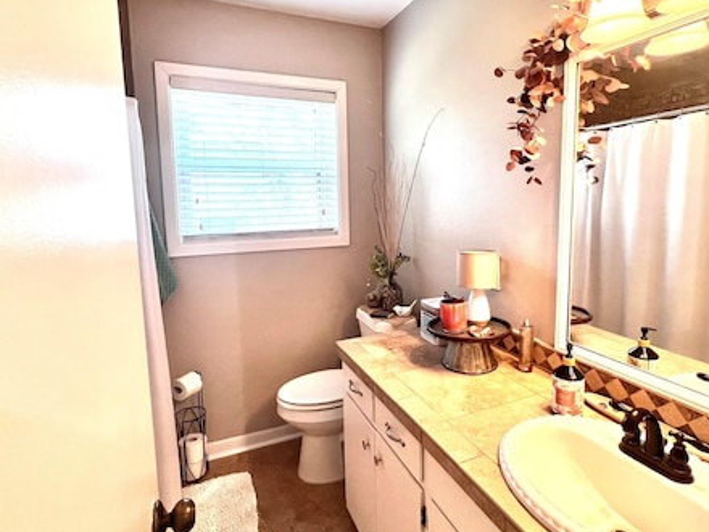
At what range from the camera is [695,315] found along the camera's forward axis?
102 cm

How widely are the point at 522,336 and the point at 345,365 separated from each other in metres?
0.75

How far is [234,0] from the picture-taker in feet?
7.04

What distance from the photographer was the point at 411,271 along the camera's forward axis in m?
2.41

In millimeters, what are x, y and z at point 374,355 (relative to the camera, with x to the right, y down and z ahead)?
(95, 365, 1716)

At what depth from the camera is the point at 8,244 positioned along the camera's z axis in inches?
12.2

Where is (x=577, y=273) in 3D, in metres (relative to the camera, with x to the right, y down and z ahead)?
(0.77, 0.02, 1.34)

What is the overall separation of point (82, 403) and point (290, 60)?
2280 mm

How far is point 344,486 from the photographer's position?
2.24 m

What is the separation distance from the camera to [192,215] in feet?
7.54

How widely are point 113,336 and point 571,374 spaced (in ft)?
3.77

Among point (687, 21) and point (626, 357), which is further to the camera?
point (626, 357)

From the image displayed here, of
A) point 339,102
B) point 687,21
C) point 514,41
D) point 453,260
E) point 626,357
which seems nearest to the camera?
point 687,21

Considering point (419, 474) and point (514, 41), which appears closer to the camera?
point (419, 474)

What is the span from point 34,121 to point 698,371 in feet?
4.60

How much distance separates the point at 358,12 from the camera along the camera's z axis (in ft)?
7.36

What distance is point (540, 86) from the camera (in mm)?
1334

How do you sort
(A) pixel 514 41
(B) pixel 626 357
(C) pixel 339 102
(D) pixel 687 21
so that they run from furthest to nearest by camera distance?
(C) pixel 339 102
(A) pixel 514 41
(B) pixel 626 357
(D) pixel 687 21

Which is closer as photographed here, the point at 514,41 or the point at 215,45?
the point at 514,41

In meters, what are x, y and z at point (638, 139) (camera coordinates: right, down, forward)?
(0.85, -0.38, 1.12)

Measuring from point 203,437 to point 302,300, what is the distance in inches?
35.6

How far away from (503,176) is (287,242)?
1.34m

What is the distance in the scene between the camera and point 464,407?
4.18 ft
